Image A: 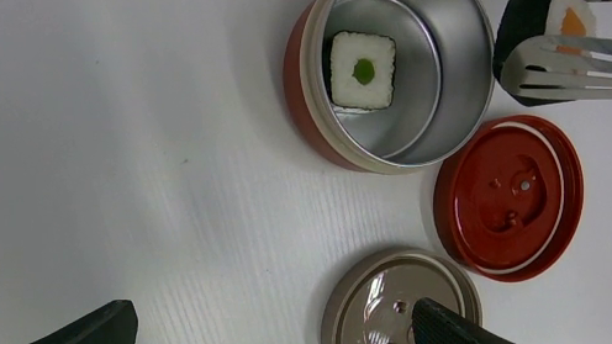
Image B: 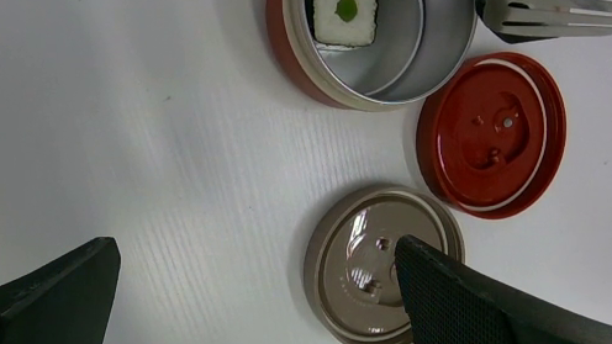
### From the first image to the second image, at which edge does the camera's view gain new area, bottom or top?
bottom

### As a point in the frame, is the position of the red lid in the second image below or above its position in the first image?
above

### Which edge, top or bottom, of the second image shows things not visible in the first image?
bottom

